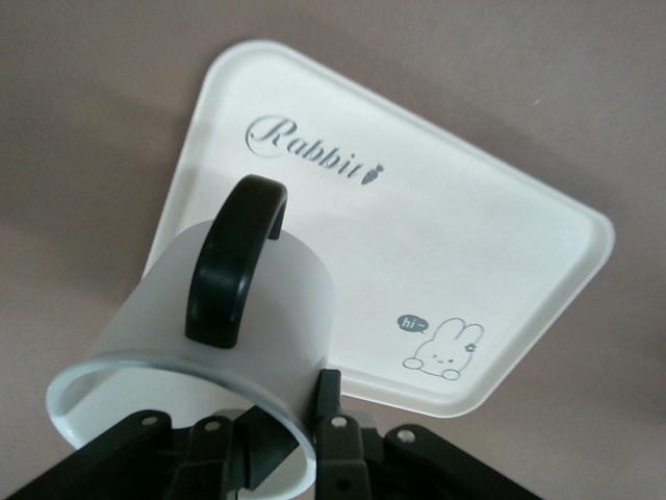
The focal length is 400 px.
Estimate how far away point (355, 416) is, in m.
0.134
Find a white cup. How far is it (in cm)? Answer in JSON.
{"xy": [260, 313], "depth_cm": 13.2}
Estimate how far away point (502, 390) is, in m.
0.378
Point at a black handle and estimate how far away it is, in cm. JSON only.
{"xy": [234, 259], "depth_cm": 11.2}
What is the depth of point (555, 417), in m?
0.409
